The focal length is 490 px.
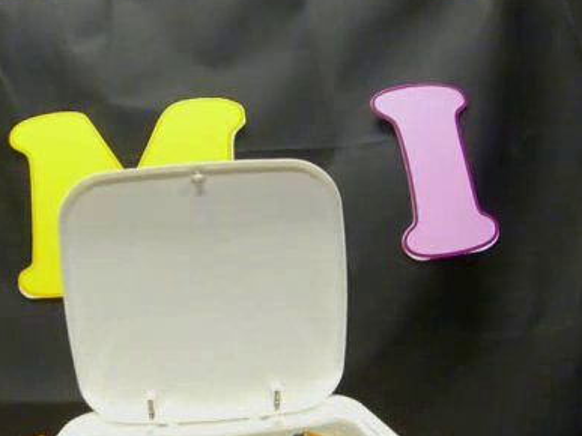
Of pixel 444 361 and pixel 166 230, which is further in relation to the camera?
pixel 444 361

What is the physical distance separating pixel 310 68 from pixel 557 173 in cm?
45.6

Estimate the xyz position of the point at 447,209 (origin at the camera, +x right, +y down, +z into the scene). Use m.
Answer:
(0.236, -0.016, 0.698)

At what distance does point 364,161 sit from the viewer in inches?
27.40

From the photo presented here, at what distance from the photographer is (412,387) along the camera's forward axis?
27.34 inches

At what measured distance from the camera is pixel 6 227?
1.861 ft

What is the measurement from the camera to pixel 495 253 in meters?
0.714

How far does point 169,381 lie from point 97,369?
4.8 centimetres

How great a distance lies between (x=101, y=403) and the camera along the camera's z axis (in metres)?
0.274

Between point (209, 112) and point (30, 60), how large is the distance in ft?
0.951

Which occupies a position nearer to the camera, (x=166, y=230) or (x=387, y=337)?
(x=166, y=230)

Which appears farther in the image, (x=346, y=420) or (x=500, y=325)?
(x=500, y=325)

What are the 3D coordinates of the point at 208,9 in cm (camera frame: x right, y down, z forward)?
(-11.6, -38.2, 70.2)

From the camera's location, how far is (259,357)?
295 mm

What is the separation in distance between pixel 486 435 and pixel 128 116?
2.606 ft

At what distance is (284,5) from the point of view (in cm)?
73.5

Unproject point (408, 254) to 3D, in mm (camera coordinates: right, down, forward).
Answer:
(172, 58, 684)

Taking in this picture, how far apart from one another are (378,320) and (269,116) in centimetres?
37.1

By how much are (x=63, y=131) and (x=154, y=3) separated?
0.943 feet

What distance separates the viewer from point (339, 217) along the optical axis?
0.988 feet

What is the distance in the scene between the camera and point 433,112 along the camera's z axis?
716 mm
